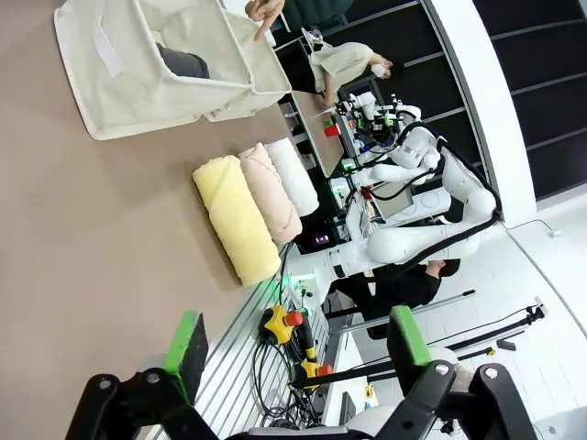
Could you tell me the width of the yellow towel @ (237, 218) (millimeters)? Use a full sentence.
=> The yellow towel @ (237, 218) is roughly 82 millimeters across.
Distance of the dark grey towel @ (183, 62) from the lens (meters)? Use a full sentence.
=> From where the picture was taken, the dark grey towel @ (183, 62) is about 0.455 meters away.
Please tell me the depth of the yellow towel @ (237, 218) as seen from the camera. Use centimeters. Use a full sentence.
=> From the viewpoint of this photo, the yellow towel @ (237, 218) is 52.0 centimeters away.
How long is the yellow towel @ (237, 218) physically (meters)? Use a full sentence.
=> At full length, the yellow towel @ (237, 218) measures close to 0.211 meters.
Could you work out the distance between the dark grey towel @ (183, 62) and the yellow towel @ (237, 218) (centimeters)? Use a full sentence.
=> The distance from the dark grey towel @ (183, 62) to the yellow towel @ (237, 218) is 26.3 centimeters.
